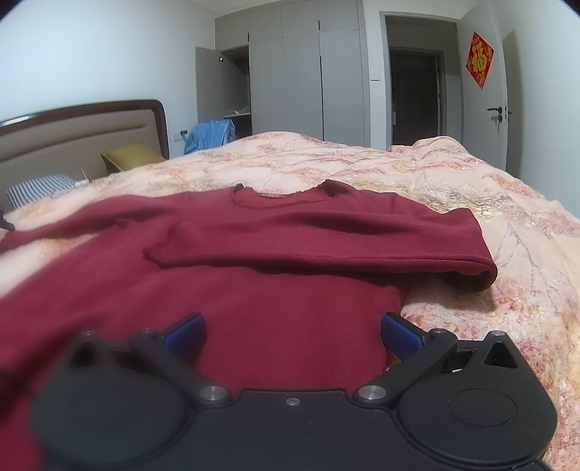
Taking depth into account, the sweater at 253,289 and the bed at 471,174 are 0.61 metres apart.
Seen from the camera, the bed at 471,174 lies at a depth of 0.53 metres.
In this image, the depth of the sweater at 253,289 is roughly 0.18 metres.
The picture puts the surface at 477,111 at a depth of 1.74 metres.
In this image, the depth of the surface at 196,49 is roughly 2.21 metres.
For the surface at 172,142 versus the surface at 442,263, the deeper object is the surface at 172,142.
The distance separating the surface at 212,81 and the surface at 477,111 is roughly 2.78 metres.
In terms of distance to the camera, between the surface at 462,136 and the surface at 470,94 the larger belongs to the surface at 462,136.
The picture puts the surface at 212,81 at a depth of 2.58 metres.
